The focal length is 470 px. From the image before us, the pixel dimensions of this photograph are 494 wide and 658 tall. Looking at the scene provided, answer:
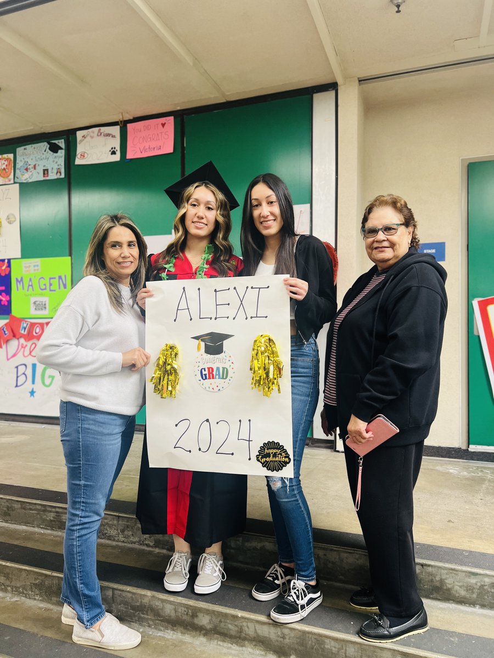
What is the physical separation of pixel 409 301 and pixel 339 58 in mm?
2310

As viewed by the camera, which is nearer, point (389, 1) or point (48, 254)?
point (389, 1)

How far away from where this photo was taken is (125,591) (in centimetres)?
191

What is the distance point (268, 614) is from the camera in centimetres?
170

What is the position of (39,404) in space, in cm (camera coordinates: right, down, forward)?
(-190, 69, 430)

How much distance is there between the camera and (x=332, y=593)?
186 centimetres

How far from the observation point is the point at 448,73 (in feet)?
10.3

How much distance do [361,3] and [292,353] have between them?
204cm

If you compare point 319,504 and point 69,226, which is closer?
point 319,504

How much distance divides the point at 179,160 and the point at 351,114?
4.54 ft

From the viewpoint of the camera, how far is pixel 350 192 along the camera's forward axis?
3.32 m

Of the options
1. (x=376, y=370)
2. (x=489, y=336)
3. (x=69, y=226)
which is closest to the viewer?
(x=376, y=370)

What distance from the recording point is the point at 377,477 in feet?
5.02

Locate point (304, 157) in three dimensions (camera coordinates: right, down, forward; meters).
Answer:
(0.43, -1.27, 3.48)

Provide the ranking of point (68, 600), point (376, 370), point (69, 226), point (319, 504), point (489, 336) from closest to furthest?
point (376, 370), point (68, 600), point (319, 504), point (489, 336), point (69, 226)

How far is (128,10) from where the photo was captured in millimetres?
2586

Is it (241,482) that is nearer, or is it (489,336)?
(241,482)

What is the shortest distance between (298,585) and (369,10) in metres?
2.84

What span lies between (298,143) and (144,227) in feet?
4.71

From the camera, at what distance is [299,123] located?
3467mm

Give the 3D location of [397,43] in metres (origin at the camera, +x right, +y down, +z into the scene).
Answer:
(0.92, -1.75, 2.86)

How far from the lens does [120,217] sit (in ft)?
5.70

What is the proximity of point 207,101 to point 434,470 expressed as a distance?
3153 millimetres
